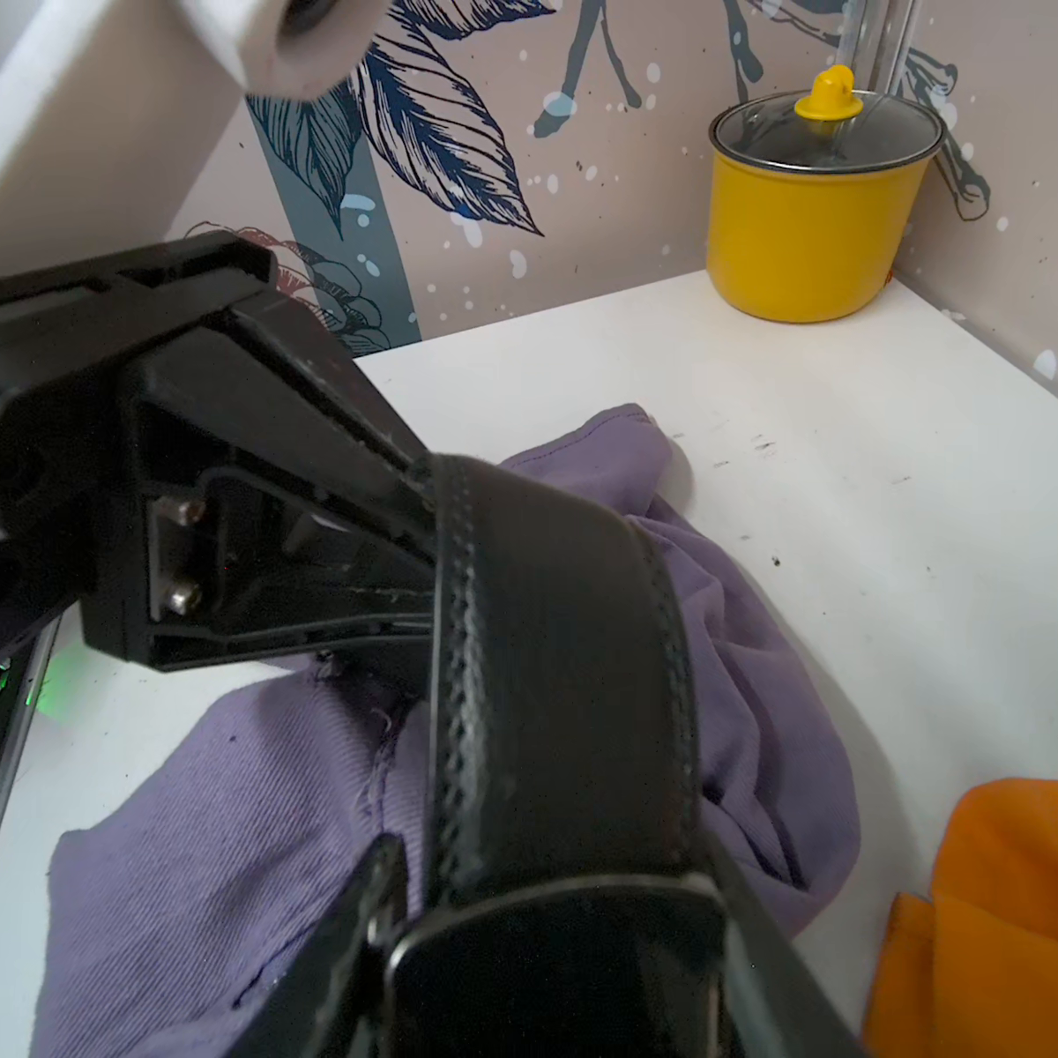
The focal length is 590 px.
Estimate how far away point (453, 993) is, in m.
0.061
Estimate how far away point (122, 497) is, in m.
0.102
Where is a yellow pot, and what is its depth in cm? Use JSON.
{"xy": [823, 156], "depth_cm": 43.4}
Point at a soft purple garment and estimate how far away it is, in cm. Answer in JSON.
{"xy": [193, 887], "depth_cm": 13.7}
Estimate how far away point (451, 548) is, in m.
0.077
